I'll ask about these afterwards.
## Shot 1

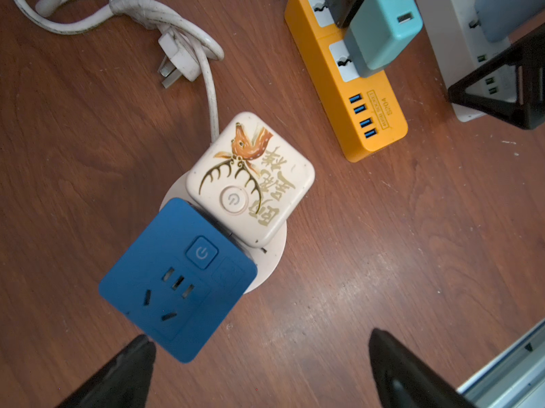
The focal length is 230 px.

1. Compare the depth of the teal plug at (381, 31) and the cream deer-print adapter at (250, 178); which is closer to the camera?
cream deer-print adapter
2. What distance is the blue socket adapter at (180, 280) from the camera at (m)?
0.115
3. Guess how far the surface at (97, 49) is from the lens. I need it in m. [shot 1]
0.197
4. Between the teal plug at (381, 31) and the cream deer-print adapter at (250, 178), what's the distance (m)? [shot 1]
0.142
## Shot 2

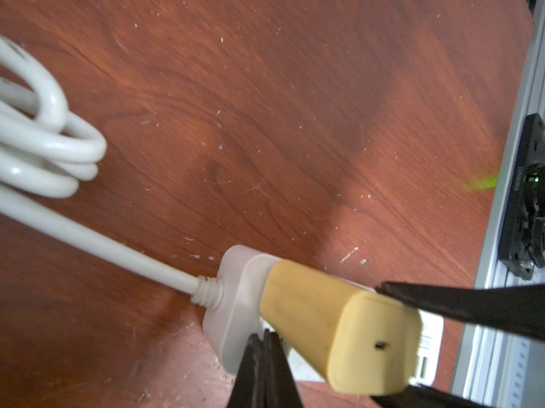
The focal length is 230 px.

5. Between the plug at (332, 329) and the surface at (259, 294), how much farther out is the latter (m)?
0.032
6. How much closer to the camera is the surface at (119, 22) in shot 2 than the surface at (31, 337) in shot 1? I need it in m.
0.075
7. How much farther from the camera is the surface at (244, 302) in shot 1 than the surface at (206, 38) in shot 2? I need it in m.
0.088
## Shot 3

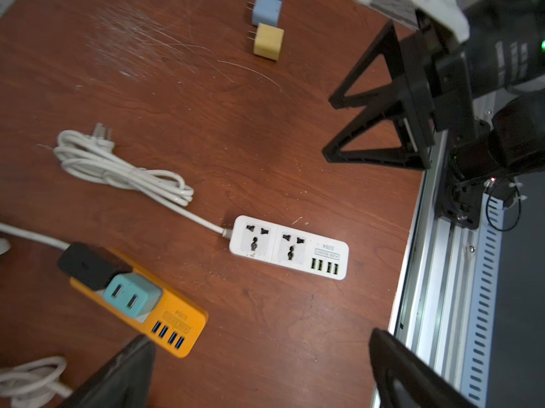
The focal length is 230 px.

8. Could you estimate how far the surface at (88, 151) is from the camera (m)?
0.297
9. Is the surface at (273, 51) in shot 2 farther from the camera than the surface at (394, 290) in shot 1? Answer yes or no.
No.
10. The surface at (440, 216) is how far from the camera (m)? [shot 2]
0.217
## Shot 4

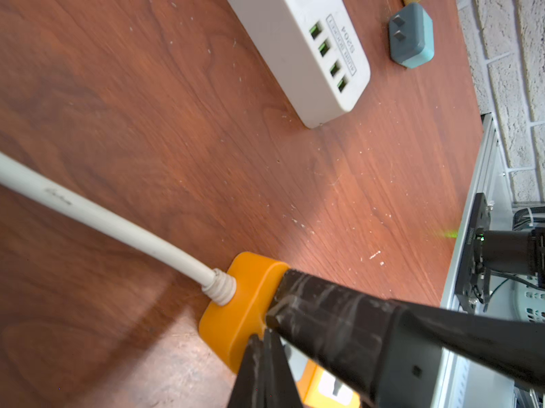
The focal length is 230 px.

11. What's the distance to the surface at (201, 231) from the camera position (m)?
0.112
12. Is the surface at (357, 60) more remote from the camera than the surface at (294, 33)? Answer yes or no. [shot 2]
Yes.
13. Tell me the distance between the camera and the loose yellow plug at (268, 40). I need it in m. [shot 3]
0.376
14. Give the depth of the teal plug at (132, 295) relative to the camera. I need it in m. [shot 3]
0.223
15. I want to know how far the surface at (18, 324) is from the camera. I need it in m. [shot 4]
0.074
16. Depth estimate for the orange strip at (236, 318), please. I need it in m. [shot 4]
0.095
